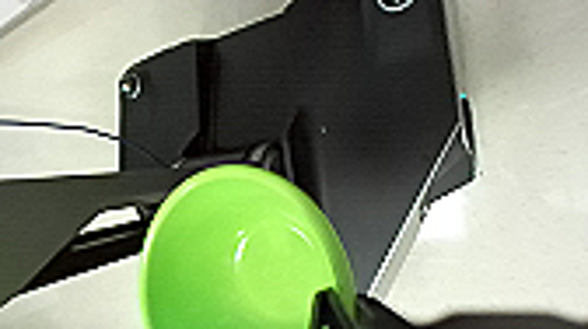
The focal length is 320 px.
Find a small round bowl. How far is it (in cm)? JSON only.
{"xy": [246, 253], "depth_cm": 19.4}
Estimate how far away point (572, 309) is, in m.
0.589
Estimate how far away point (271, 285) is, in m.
0.185
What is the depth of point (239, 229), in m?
0.195
